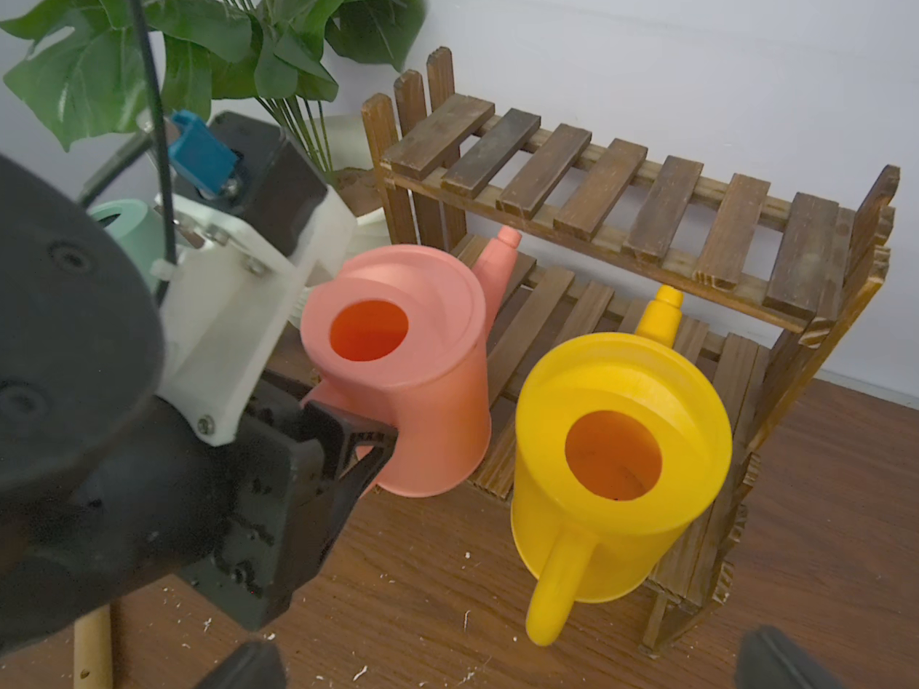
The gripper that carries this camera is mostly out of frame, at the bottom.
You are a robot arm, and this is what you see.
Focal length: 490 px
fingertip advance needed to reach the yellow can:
13.0 cm
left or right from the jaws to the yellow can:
Right
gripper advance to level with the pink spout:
24.7 cm
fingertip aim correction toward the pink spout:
Left: 0.3 cm, up: 0.9 cm
